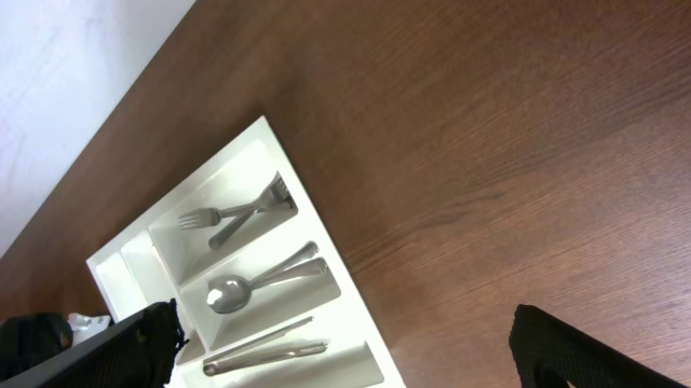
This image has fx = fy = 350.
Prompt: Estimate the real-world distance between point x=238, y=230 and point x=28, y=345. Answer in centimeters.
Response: 30.5 centimeters

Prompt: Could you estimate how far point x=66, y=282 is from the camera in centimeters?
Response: 70.4 centimeters

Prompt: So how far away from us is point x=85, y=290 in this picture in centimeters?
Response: 67.7 centimeters

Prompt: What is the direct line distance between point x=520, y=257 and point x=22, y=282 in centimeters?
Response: 100.7 centimeters

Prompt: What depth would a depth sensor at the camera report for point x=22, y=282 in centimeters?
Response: 78.0 centimeters

